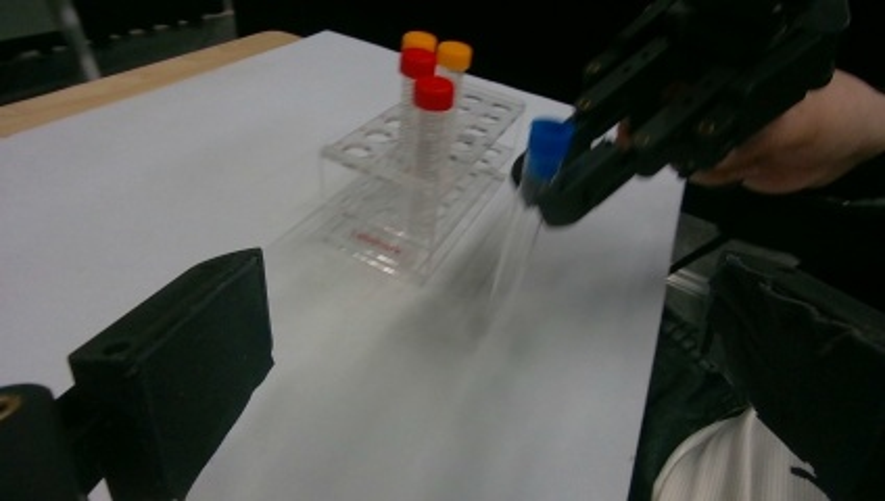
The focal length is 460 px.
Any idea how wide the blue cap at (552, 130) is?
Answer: That'd be about 0.015 meters.
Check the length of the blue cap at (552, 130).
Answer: It's about 0.024 meters long.
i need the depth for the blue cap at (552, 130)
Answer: I'd say 0.172 meters.
